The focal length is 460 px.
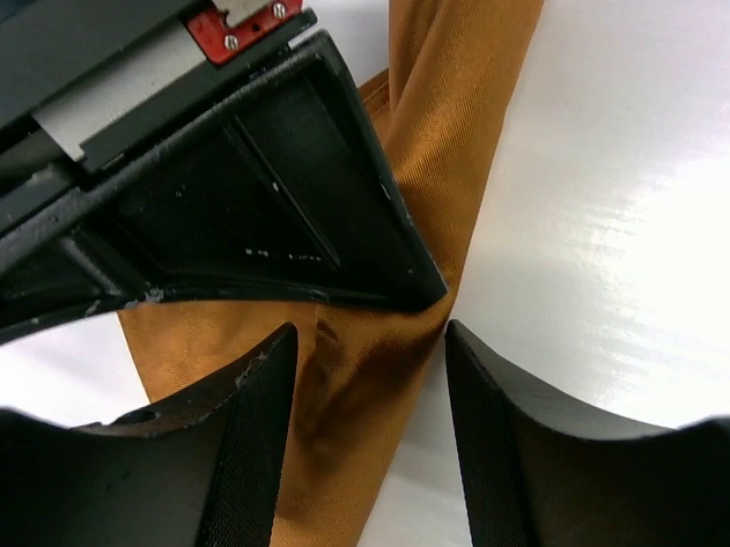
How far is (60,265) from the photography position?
87mm

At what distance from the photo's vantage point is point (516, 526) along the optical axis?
0.08m

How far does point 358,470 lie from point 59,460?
11.7 cm

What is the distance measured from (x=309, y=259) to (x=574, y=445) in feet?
0.24

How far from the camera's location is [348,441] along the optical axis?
5.81 inches

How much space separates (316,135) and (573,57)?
9.4cm

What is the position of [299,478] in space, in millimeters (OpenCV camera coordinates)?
(-22, 69, 152)

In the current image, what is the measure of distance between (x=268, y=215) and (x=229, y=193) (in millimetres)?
10

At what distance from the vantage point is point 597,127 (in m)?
0.14

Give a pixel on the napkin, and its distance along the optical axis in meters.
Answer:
[448, 122], 0.130 meters

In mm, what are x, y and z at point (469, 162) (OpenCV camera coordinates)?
(31, -33, 135)

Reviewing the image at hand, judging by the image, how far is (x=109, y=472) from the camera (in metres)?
0.05

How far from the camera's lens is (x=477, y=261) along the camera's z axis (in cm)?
14.9

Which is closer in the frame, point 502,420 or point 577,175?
point 502,420

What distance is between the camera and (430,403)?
15.5 cm

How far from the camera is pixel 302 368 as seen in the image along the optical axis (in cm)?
16.1

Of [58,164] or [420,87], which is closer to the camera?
[58,164]

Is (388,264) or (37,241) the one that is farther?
(388,264)
